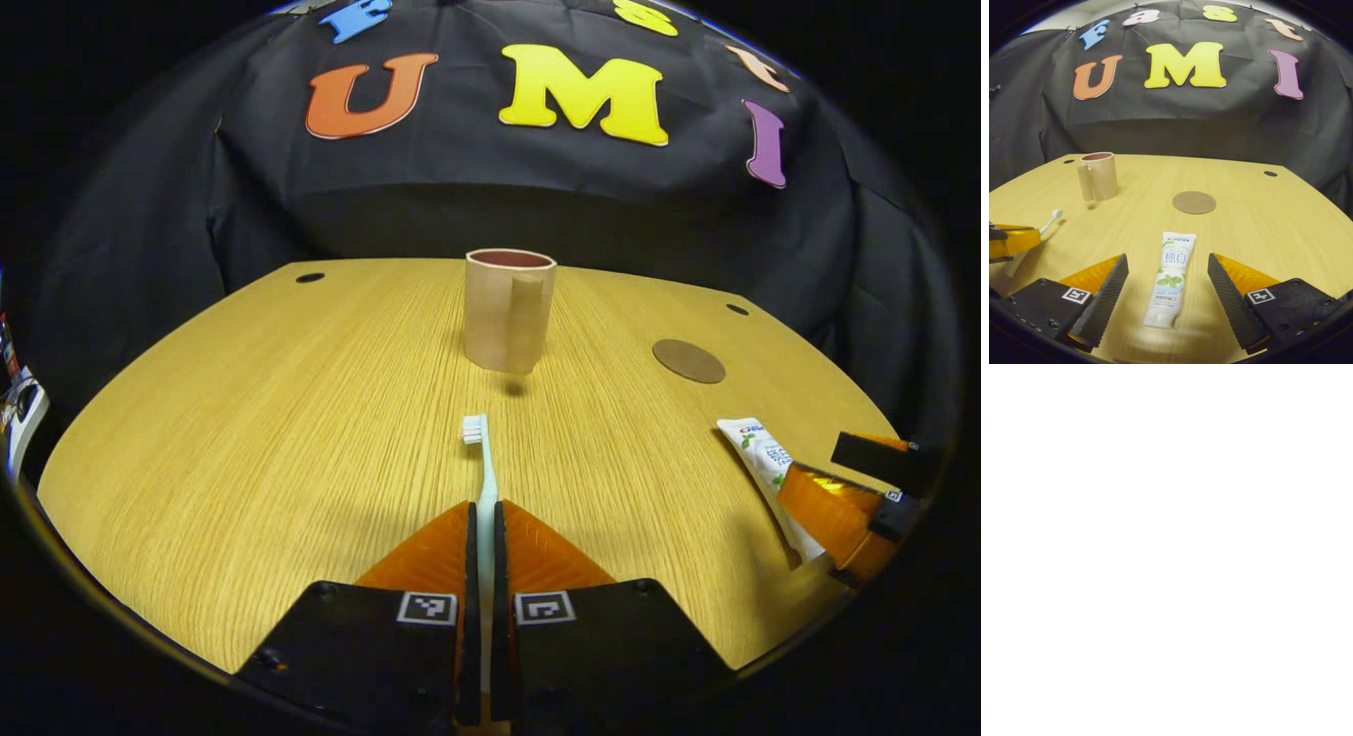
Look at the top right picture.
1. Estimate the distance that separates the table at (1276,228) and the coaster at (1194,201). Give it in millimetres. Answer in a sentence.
Measured point to point, the table at (1276,228) and the coaster at (1194,201) are 178 millimetres apart.
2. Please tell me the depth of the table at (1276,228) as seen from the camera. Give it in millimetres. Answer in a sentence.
The table at (1276,228) is at a depth of 236 millimetres.
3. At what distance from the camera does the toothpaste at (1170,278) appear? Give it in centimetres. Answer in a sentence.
The distance from the camera to the toothpaste at (1170,278) is 14.1 centimetres.
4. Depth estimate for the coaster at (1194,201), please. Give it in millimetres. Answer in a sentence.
Relative to the camera, the coaster at (1194,201) sits at a depth of 331 millimetres.
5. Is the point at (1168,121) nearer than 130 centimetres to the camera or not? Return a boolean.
True
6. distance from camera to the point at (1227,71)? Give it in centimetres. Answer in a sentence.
From the lens, the point at (1227,71) is about 46.6 centimetres away.
